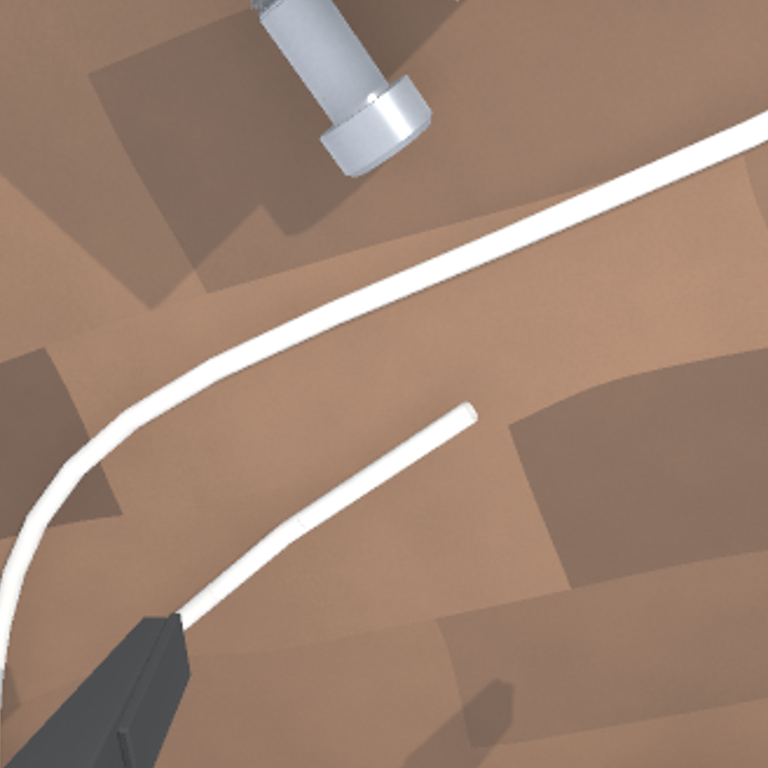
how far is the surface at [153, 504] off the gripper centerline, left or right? left by 3.3 in
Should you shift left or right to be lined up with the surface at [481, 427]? left
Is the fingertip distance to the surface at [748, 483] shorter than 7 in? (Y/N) Y
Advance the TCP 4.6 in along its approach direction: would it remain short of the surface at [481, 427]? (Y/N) N
